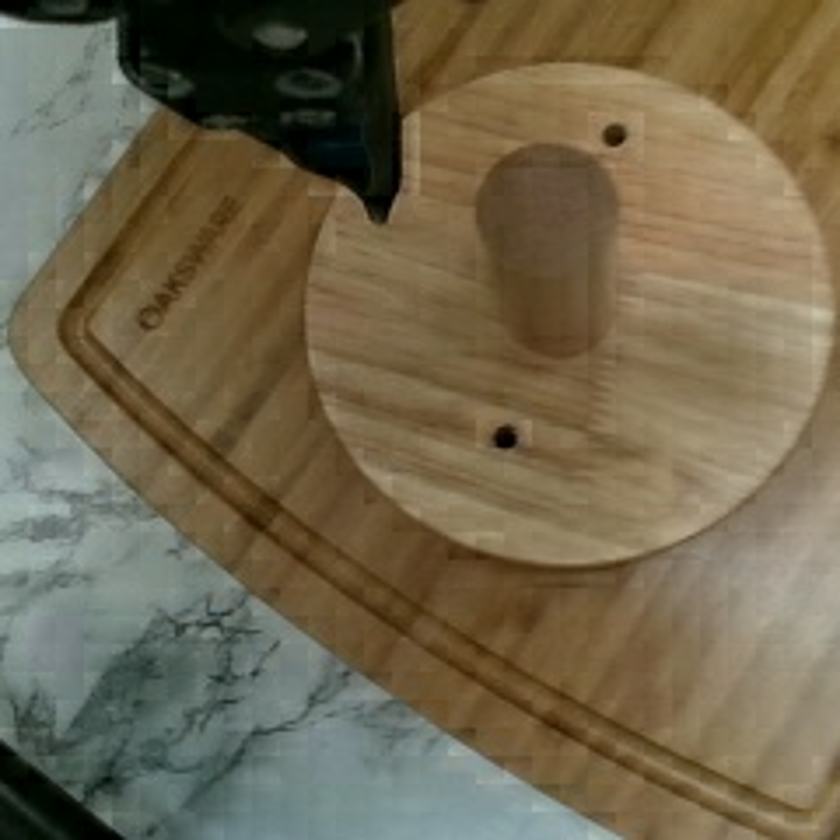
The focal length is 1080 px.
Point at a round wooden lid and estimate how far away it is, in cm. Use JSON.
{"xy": [572, 460], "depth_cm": 28.3}
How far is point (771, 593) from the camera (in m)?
0.29
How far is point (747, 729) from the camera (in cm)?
28.7
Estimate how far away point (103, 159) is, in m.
0.37
